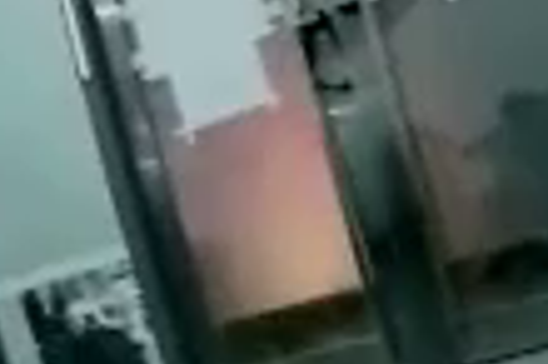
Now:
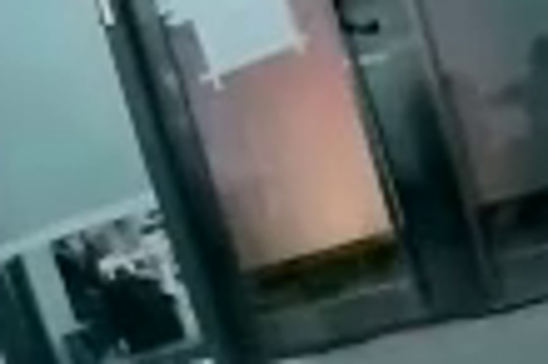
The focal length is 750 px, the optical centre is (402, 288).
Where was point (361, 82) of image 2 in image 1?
[332, 139]
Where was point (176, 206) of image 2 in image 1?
[147, 258]
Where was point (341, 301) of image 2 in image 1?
[310, 355]
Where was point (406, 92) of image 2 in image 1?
[376, 148]
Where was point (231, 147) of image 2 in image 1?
[203, 202]
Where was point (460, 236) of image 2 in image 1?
[429, 292]
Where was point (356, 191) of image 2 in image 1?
[326, 248]
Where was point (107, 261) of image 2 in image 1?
[76, 309]
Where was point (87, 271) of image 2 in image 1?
[56, 320]
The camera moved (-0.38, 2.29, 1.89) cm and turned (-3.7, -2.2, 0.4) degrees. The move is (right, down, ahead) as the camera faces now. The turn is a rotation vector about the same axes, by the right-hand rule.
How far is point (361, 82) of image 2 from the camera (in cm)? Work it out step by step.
In image 1: (332, 139)
Lens distortion: small
With the camera's turn undone = (332, 139) rotated by (3.7, 2.2, -0.4) degrees = (359, 89)
Shift in y = 89 − 82 = 7 px, too small to triangulate
Depth ≈ 223.6 cm
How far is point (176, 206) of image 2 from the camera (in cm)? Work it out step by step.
In image 1: (147, 258)
Lens distortion: too large to triangulate
Depth ≈ 241.0 cm
